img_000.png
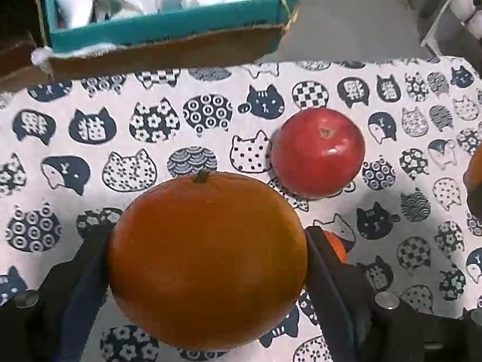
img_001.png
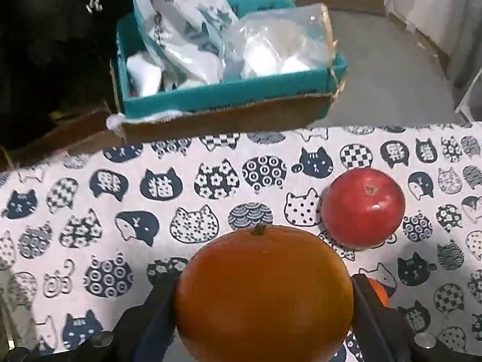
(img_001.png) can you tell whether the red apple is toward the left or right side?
Right

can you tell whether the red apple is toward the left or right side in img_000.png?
Right

